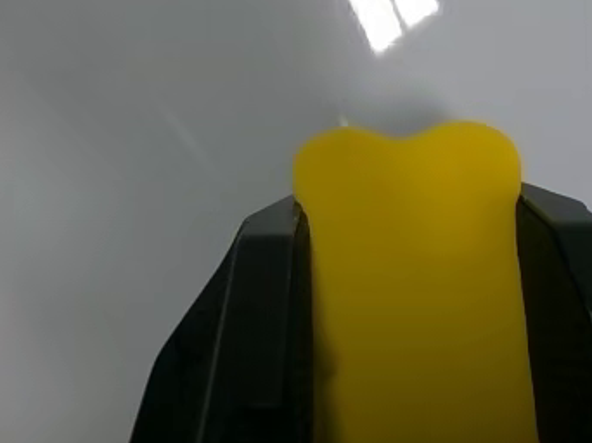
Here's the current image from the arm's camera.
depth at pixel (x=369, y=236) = 0.089 m
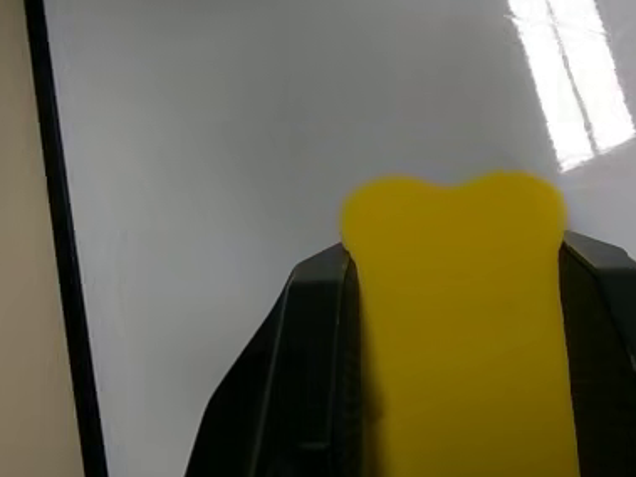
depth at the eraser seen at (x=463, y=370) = 0.081 m
